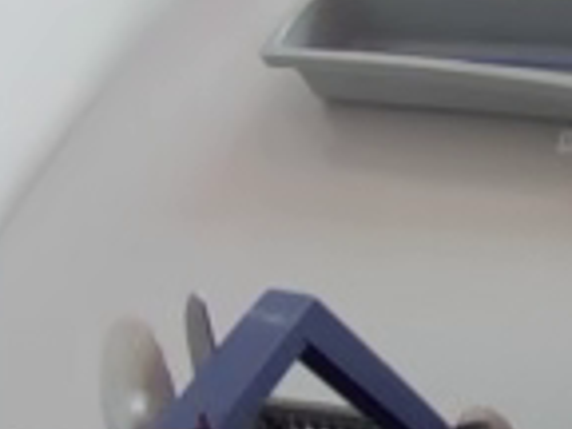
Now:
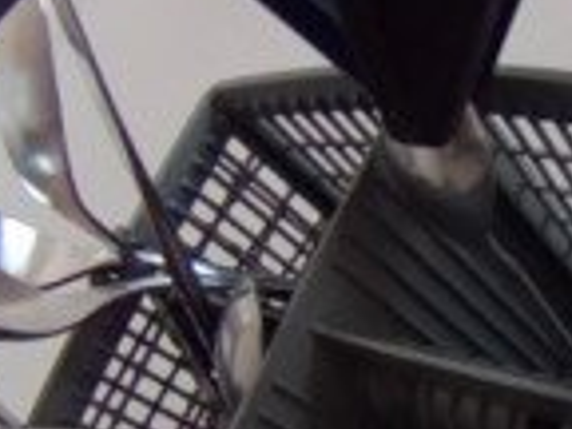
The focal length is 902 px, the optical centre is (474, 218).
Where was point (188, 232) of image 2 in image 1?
out of view
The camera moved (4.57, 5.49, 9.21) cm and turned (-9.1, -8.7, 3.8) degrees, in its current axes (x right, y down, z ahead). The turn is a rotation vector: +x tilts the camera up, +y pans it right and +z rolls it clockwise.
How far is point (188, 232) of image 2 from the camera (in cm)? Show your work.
In image 1: out of view, so can't triangulate
Depth by eye ≈ 24.1 cm
